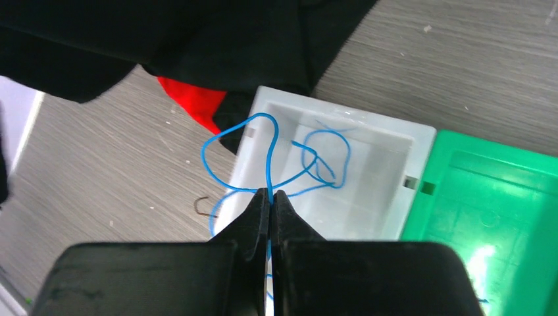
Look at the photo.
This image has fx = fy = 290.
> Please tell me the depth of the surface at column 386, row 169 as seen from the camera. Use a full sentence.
From the viewpoint of this photo, the surface at column 386, row 169 is 24.2 cm away.
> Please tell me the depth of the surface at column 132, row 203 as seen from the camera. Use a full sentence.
From the viewpoint of this photo, the surface at column 132, row 203 is 34.5 cm away.
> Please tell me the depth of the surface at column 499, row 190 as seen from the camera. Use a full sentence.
From the viewpoint of this photo, the surface at column 499, row 190 is 21.2 cm away.
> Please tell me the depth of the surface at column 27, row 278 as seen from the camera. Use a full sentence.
From the viewpoint of this photo, the surface at column 27, row 278 is 40.6 cm away.
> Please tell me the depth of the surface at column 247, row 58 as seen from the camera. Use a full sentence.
From the viewpoint of this photo, the surface at column 247, row 58 is 25.5 cm away.
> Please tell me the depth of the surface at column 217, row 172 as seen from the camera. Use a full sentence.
From the viewpoint of this photo, the surface at column 217, row 172 is 30.5 cm away.
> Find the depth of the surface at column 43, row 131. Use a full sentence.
The camera is separated from the surface at column 43, row 131 by 42.0 cm.
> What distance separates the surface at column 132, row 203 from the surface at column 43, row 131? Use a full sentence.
Measured point to point, the surface at column 132, row 203 and the surface at column 43, row 131 are 21.1 cm apart.
